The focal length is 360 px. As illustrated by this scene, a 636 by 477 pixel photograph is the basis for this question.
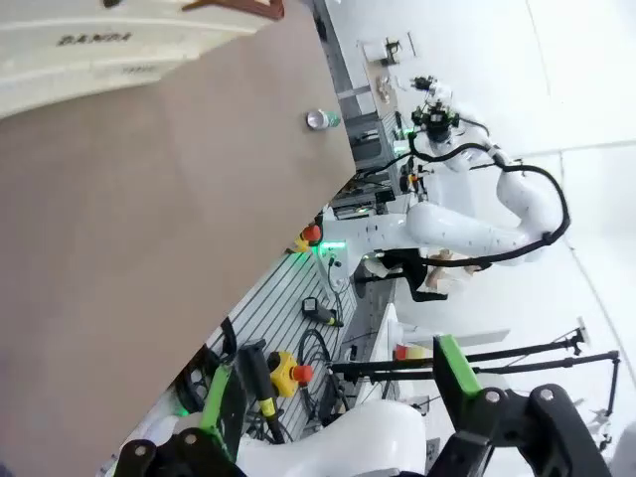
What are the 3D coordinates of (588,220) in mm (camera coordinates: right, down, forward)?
(3287, -316, 3385)

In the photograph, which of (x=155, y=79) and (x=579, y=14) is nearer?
(x=155, y=79)

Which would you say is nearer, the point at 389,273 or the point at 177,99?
the point at 177,99

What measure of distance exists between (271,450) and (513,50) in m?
4.231

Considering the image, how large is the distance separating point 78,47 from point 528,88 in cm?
424.8

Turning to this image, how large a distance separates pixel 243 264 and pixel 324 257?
546mm

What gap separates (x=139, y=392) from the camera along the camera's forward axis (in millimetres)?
353

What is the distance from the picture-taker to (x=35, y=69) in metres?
0.181

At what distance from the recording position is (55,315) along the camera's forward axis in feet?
0.886

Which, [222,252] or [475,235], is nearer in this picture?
[222,252]

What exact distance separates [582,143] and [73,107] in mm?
4483

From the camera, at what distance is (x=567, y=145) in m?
3.240

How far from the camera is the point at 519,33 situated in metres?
2.962

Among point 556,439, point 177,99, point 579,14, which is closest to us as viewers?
point 556,439

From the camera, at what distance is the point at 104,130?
0.343m

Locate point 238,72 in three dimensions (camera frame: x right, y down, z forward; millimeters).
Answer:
(-142, -339, 635)

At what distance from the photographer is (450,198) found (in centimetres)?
249.0

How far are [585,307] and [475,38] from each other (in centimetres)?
293.8

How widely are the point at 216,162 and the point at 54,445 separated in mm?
457

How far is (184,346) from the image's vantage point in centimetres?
43.7

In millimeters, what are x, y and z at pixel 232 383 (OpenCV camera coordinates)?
(-31, 53, 131)

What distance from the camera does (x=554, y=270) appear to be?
305.8cm

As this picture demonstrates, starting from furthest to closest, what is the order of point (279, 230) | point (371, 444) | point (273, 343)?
1. point (273, 343)
2. point (279, 230)
3. point (371, 444)
